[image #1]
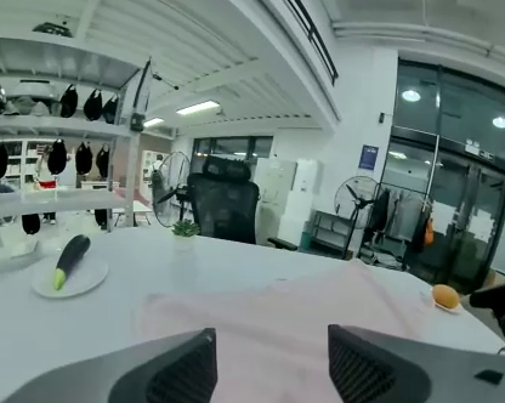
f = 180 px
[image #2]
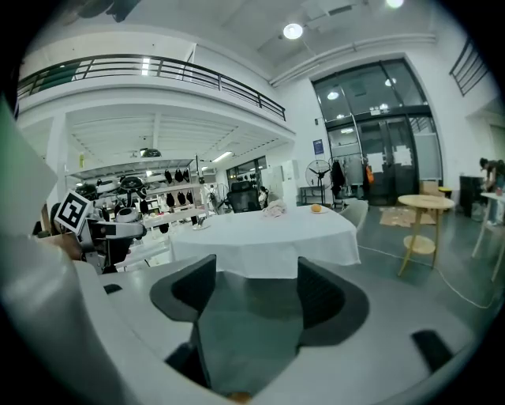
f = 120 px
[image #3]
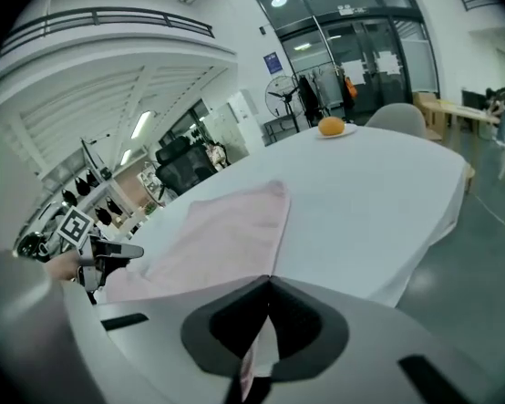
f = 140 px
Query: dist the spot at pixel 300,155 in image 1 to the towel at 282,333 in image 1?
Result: The towel at 282,333 in image 1 lies at a distance from the spot at pixel 300,155 in image 1 of about 3.96 m.
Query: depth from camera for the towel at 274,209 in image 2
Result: The towel at 274,209 in image 2 appears at a camera distance of 0.95 m.
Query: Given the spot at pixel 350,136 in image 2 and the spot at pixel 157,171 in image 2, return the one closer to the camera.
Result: Comparing how far the spot at pixel 350,136 in image 2 and the spot at pixel 157,171 in image 2 are from the camera, the nearer is the spot at pixel 157,171 in image 2.
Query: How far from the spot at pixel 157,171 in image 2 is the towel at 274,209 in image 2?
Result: The distance from the towel at 274,209 in image 2 to the spot at pixel 157,171 in image 2 is 2.10 m.
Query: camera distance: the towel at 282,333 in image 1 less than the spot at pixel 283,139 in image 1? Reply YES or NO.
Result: YES
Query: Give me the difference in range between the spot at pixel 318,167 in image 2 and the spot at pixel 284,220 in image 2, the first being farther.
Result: From the viewpoint, the spot at pixel 318,167 in image 2 is farther than the spot at pixel 284,220 in image 2 by approximately 2.53 m.
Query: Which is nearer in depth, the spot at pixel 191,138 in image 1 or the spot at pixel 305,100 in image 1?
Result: From the camera's viewpoint, the closer of the spot at pixel 191,138 in image 1 and the spot at pixel 305,100 in image 1 is the spot at pixel 305,100 in image 1.
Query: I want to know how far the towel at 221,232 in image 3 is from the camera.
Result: Judging by eye, the towel at 221,232 in image 3 is 0.26 m from the camera.
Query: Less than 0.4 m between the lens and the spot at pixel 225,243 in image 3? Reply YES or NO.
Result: YES
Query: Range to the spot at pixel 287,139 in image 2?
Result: Looking through the camera, the spot at pixel 287,139 in image 2 is about 3.62 m away.
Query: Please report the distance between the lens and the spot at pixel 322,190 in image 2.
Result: From where the picture was taken, the spot at pixel 322,190 in image 2 is about 3.18 m away.
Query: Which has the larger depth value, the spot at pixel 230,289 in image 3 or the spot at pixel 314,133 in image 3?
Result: Ranking the spot at pixel 230,289 in image 3 and the spot at pixel 314,133 in image 3 by depth, the farther comes out as the spot at pixel 314,133 in image 3.
